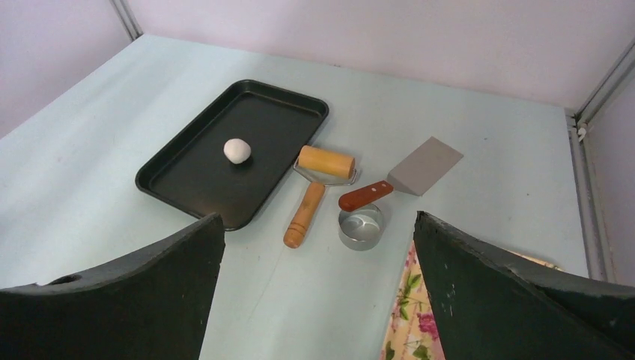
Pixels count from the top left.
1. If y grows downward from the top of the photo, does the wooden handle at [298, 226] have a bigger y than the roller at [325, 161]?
yes
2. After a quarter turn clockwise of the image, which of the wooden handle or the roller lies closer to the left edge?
the wooden handle
